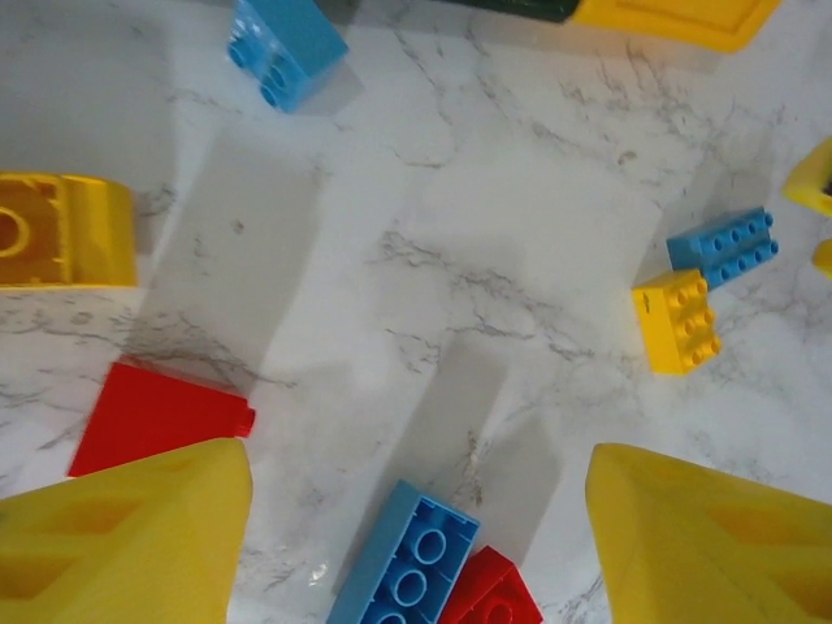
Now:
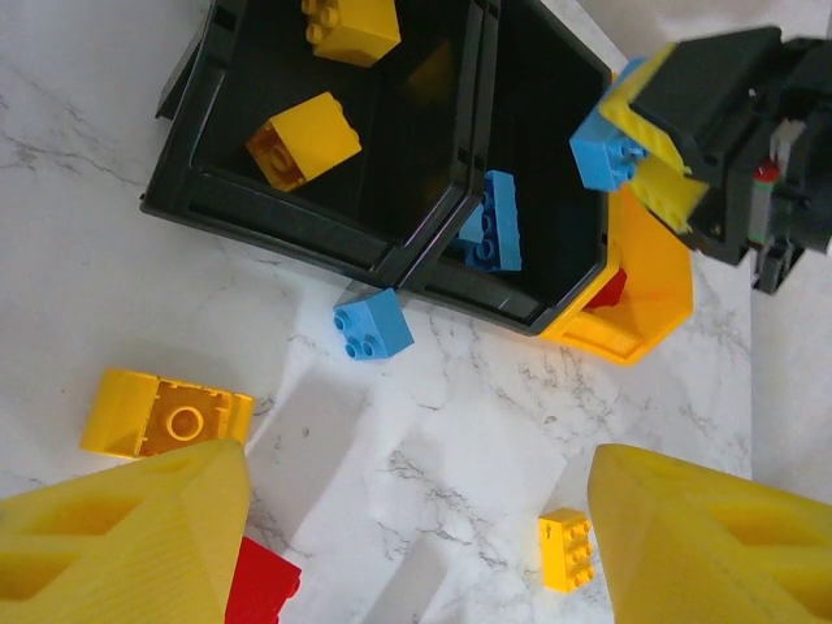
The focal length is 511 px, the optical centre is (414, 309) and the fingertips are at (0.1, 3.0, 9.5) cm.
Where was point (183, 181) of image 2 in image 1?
out of view
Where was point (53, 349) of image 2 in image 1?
out of view
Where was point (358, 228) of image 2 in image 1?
out of view
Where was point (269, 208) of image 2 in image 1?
out of view
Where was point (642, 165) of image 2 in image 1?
out of view
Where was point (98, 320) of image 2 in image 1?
out of view
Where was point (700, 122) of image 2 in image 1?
out of view
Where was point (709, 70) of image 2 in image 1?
out of view
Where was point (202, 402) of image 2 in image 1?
[26, 201]
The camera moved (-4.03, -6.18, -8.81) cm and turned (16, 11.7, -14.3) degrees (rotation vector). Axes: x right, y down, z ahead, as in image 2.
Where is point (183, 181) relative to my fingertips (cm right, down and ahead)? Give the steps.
Same point in image 1: out of view, so can't triangulate
Depth by eye: about 19.2 cm
Right of the camera = (x - centre x) * depth / focal length = (183 - 414) * 19.2 / 511 = -8.7 cm
Down from the camera = (y - centre y) * depth / focal length = (181 - 309) * 19.2 / 511 = -4.8 cm
From the fingertips = (right, down, depth) - fingertips = (-8.7, -4.8, 19.2) - (0.1, 3.0, 9.5) = (-8.8, -7.8, 9.7) cm
Would the fingertips close on that exact spot? no
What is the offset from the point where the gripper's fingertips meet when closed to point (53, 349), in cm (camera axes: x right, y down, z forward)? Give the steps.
Same point in image 1: out of view, so can't triangulate
Depth by eye: about 19.4 cm
Right of the camera: about -13.9 cm
Down from the camera: about 1.5 cm
From the fingertips = (right, down, depth) - fingertips = (-13.9, 1.5, 19.4) - (0.1, 3.0, 9.5) = (-14.0, -1.5, 9.9) cm
Would the fingertips close on that exact spot? no
